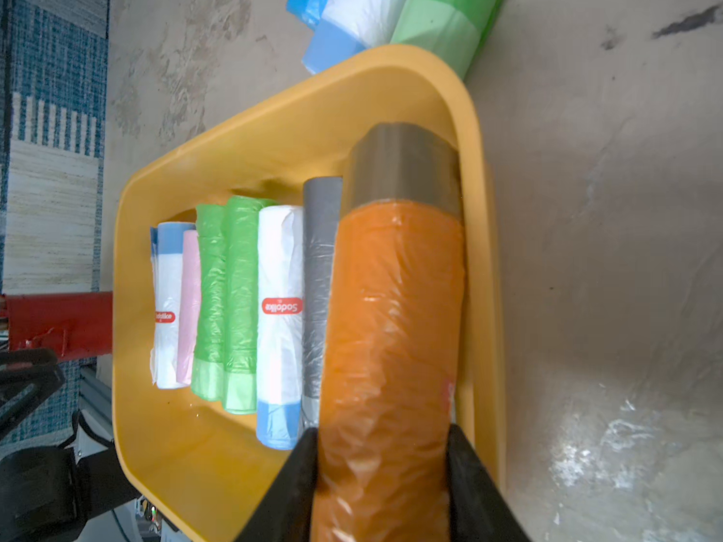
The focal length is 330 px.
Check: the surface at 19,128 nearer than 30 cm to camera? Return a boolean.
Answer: False
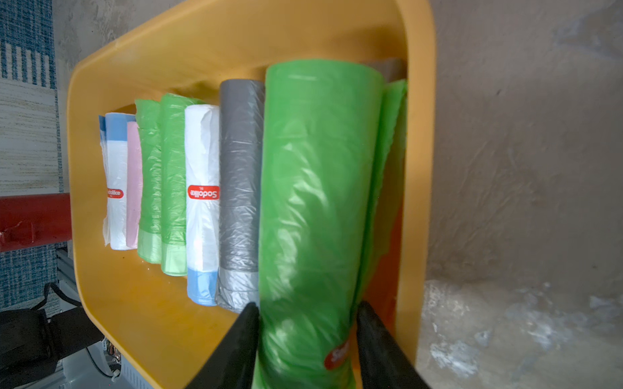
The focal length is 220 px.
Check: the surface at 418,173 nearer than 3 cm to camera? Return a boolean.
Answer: False
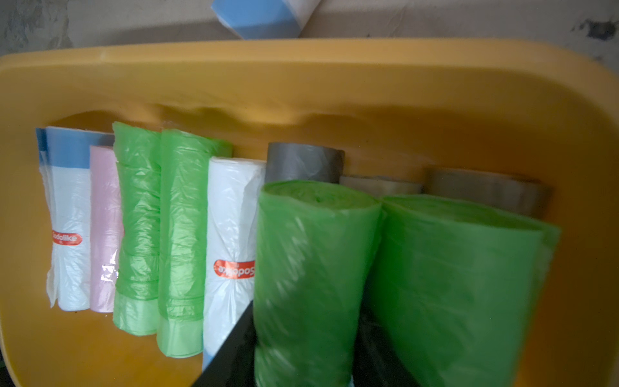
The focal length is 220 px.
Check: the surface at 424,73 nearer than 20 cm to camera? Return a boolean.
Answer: True
